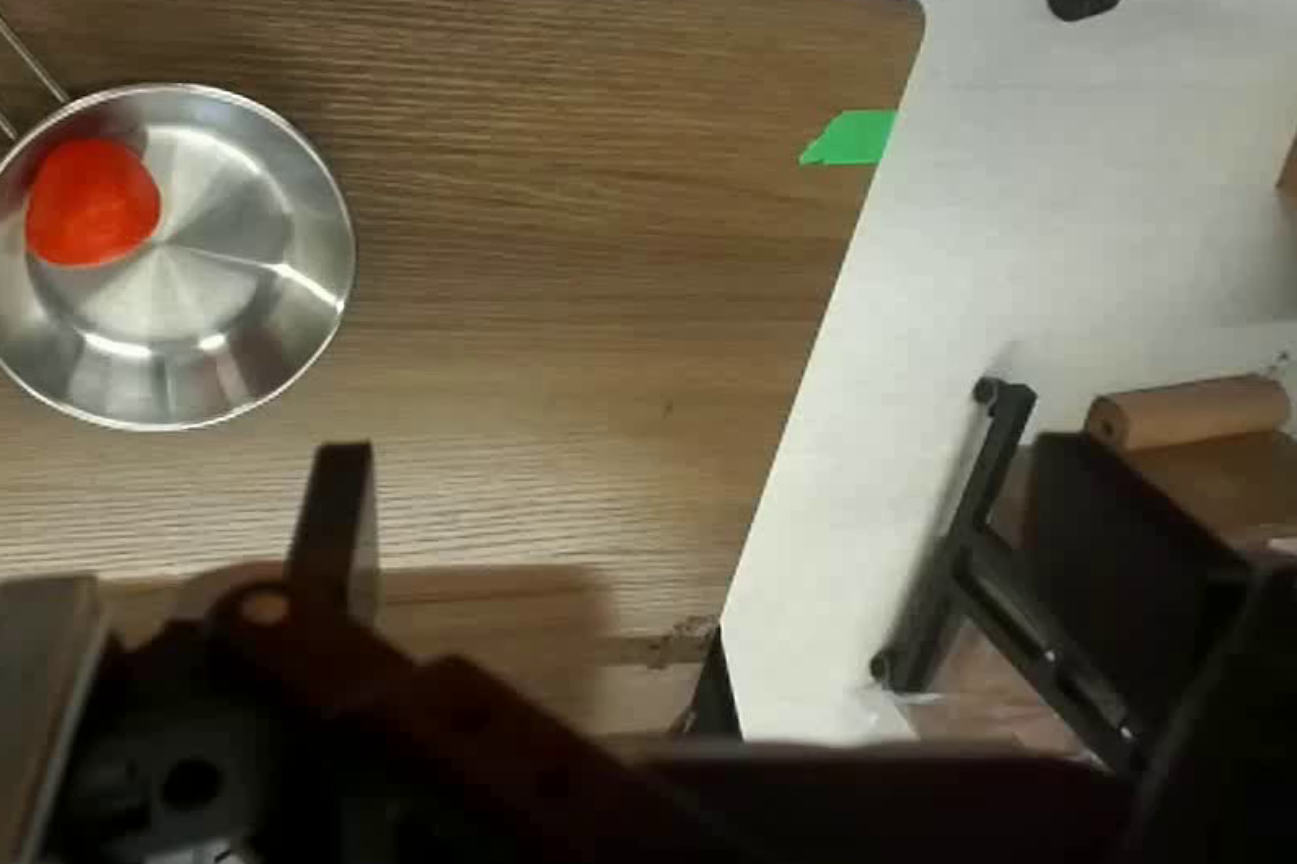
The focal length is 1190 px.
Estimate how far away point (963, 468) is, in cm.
169.5
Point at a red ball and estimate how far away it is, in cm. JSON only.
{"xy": [95, 202], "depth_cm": 39.1}
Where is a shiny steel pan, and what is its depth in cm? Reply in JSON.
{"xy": [181, 320], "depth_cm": 45.2}
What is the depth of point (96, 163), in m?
0.39
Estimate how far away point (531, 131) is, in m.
0.46
